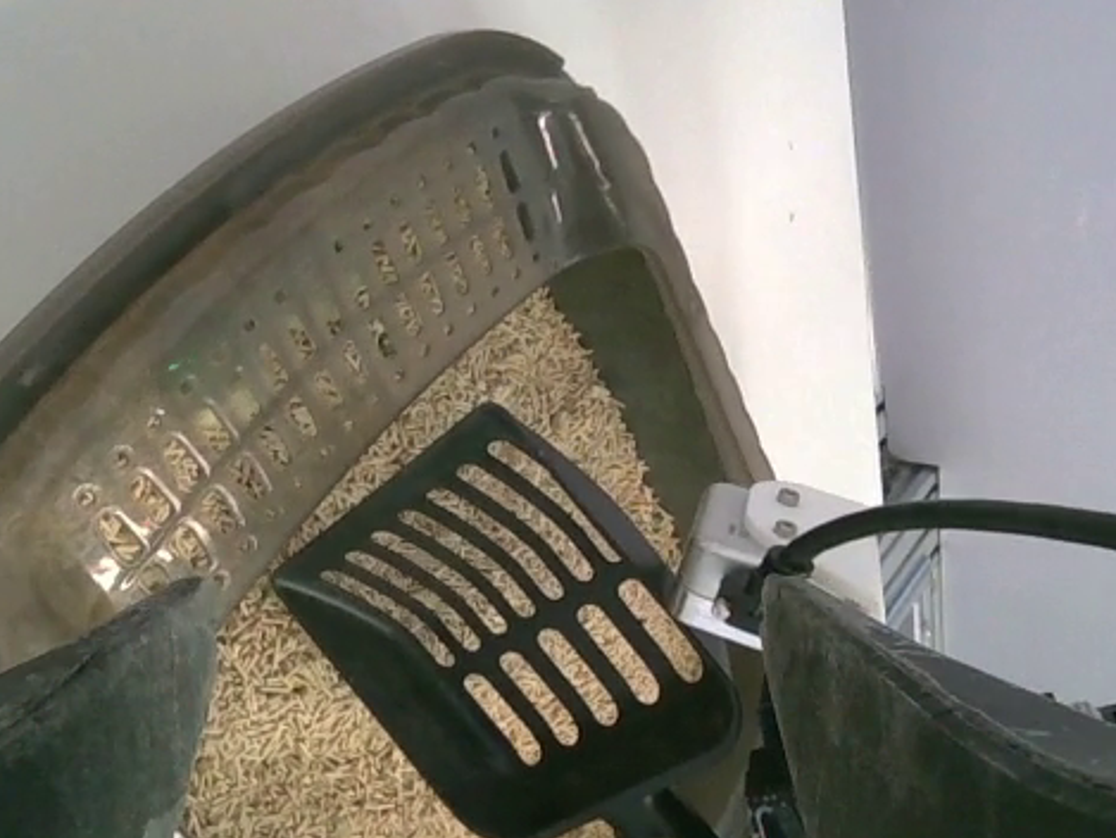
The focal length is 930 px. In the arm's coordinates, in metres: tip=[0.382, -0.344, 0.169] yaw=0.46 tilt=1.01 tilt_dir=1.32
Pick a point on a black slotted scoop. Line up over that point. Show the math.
Black slotted scoop: pixel (484, 601)
Going straight down, the gripper lands at: (215, 522)
Gap right in the picture ≈ 0.075 m
Gap up in the picture ≈ -0.034 m
Picture right, in the arm's axes = (cos(yaw), sin(yaw)) = (cos(0.46), sin(0.46)) = (0.896, 0.444)
Picture up, in the arm's axes = (-sin(yaw), cos(yaw)) = (-0.444, 0.896)
Move = gap right × picture right + gap up × picture up = 0.075 × (0.896, 0.444) + (-0.034) × (-0.444, 0.896) = (0.082, 0.003) m
Goal = tip + move = (0.382, -0.344) + (0.082, 0.003) = (0.464, -0.341) m
Distance to move = √(0.082² + 0.003²) = 0.082 m
Already lined up (within 0.02 m)? 0.082 ≥ 0.02, so no
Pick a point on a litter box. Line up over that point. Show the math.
Litter box: pixel (458, 167)
Going straight down, the gripper lands at: (215, 522)
Gap right in the picture ≈ 0.069 m
Gap up in the picture ≈ 0.082 m
Picture right, in the arm's axes = (cos(yaw), sin(yaw)) = (cos(0.46), sin(0.46)) = (0.896, 0.444)
Picture up, in the arm's axes = (-sin(yaw), cos(yaw)) = (-0.444, 0.896)
Move = gap right × picture right + gap up × picture up = 0.069 × (0.896, 0.444) + 0.082 × (-0.444, 0.896) = (0.025, 0.104) m
Goal = tip + move = (0.382, -0.344) + (0.025, 0.104) = (0.407, -0.240) m
Distance to move = √(0.025² + 0.104²) = 0.107 m
Already lined up (within 0.02 m)? 0.107 ≥ 0.02, so no
